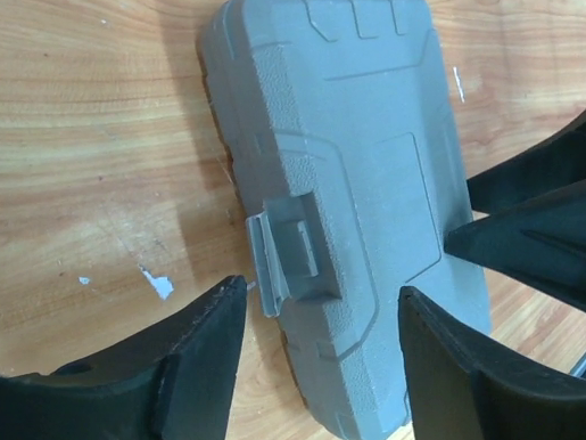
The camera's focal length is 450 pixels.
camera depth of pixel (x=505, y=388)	0.061 m
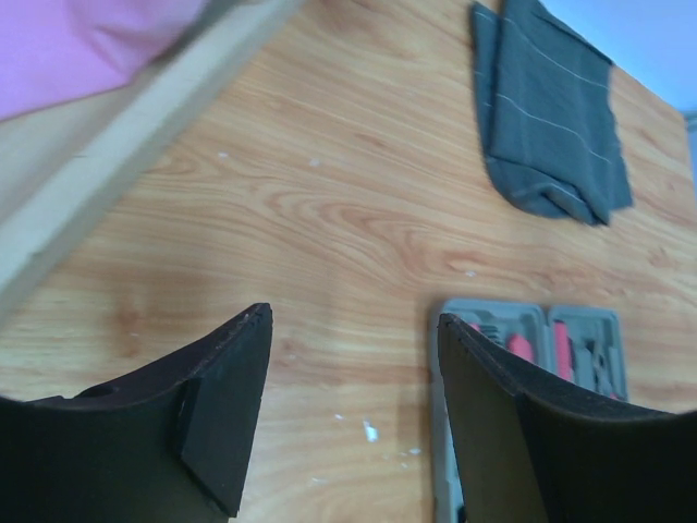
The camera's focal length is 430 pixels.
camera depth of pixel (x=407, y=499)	0.296 m
